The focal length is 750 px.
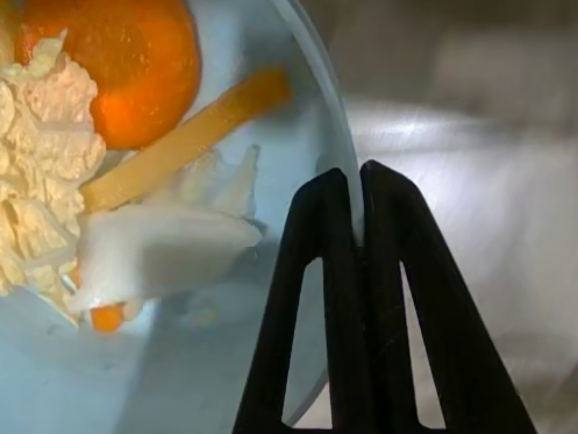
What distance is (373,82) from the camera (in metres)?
0.569

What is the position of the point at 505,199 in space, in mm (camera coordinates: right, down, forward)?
(172, -14, 589)

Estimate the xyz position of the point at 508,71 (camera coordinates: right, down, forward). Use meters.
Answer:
(0.174, -0.115, 0.586)

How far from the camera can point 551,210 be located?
596mm

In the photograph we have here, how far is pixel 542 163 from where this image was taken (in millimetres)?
593

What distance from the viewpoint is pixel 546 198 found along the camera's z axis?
23.40 inches

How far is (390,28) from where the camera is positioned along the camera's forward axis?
1.868 ft

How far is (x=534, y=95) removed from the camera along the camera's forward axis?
0.590 m

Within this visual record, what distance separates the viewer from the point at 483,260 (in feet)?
1.927

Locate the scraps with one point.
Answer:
[59,137]

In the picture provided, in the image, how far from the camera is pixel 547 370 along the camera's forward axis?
0.600m
